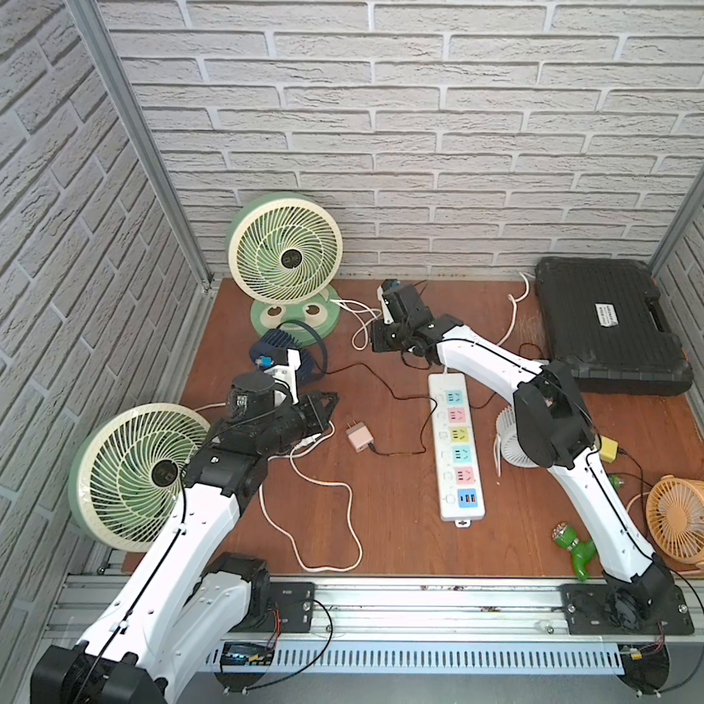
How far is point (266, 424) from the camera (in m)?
0.631
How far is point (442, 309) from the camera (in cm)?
117.1
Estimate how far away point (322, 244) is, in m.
0.961
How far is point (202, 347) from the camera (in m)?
1.099
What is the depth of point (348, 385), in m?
1.025
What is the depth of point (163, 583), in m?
0.452
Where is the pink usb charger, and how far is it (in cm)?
(359, 434), 92.7 cm
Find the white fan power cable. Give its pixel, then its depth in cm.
(356, 336), 110.7 cm
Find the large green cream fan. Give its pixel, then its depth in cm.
(126, 473), 72.2 cm
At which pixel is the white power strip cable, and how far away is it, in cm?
(519, 300), 118.2 cm
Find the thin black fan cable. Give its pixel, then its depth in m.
(346, 368), 1.014 m
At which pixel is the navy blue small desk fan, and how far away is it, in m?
(273, 344), 0.936 m
